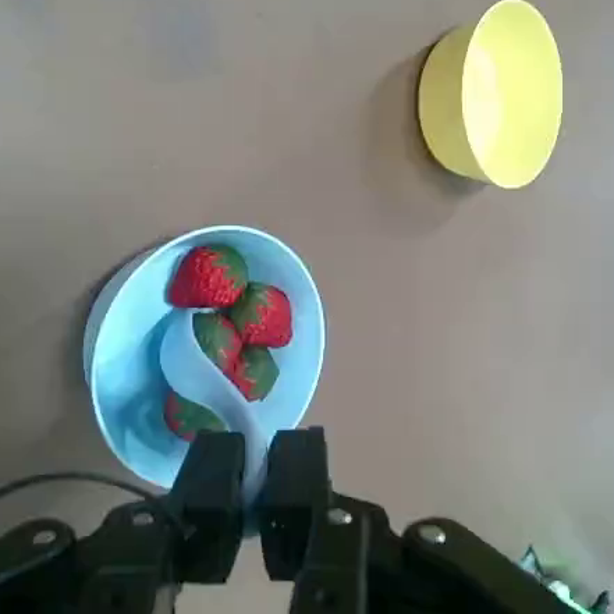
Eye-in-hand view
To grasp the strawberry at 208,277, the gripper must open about 3.5 cm.
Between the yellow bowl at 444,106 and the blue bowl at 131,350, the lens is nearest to the blue bowl.
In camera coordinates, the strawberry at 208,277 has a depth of 24.3 cm.
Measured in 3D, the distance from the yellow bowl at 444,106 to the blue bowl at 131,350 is 23.9 cm.
